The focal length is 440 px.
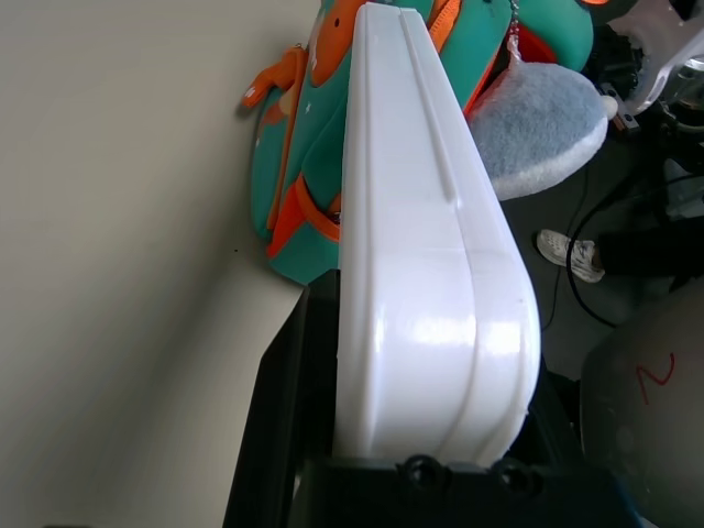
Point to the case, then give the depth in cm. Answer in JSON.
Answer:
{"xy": [424, 275], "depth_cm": 7.6}

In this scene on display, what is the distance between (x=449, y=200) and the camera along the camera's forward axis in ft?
0.298

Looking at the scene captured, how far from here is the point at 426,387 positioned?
2.80 inches

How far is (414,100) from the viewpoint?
0.119 m

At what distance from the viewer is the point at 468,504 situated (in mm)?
60

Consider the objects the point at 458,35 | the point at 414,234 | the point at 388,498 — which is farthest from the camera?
the point at 458,35

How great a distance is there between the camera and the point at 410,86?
0.125 m

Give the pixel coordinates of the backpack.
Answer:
(293, 209)

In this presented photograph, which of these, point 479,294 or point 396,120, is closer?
point 479,294

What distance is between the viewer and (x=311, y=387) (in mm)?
83

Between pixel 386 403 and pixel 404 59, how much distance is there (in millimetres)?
110

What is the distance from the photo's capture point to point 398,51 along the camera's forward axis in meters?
0.141

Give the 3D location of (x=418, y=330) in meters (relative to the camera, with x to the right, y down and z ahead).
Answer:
(0.011, 0.010, 0.071)

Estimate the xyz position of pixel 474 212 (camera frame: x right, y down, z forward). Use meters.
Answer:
(0.025, -0.011, 0.090)

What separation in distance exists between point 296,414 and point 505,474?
0.036m

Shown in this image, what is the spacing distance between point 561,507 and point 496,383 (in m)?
0.019

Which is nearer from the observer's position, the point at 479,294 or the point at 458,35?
the point at 479,294

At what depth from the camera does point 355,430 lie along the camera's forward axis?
0.074 m

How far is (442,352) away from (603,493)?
3.0cm
